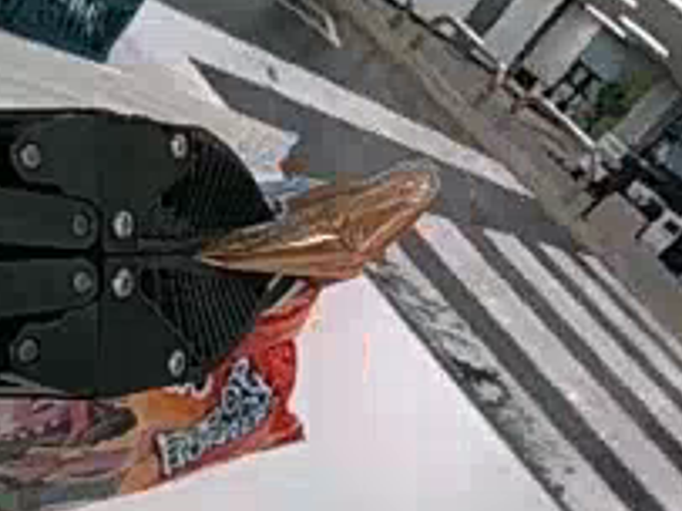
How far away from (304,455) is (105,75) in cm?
36.0

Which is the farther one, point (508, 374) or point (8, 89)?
point (508, 374)

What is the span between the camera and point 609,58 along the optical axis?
11.269 metres

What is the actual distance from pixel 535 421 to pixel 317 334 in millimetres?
2307

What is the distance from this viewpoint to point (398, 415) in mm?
550

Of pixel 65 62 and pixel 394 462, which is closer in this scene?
pixel 394 462

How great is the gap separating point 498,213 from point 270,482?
4.880 metres

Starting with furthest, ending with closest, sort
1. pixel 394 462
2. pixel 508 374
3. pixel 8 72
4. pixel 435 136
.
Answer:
1. pixel 435 136
2. pixel 508 374
3. pixel 8 72
4. pixel 394 462

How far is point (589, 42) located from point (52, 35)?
1195.8cm

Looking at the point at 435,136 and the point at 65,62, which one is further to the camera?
the point at 435,136

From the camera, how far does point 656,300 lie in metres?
6.680

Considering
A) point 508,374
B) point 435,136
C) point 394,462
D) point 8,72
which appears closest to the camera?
point 394,462

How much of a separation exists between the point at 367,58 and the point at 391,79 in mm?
278

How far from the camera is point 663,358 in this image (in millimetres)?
4866

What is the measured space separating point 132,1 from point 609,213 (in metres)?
6.414

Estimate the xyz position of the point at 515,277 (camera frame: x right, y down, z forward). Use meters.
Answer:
(1.001, 0.126, 4.089)

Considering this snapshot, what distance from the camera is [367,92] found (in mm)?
5500

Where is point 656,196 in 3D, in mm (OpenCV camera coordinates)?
(4190, -788, 9137)

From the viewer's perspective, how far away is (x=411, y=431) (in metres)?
0.543

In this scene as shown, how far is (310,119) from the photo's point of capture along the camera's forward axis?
13.021ft

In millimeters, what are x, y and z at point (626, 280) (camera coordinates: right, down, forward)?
(2724, 245, 6630)

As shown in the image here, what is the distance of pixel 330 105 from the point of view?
4.480 m

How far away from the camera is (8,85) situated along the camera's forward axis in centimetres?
58.5
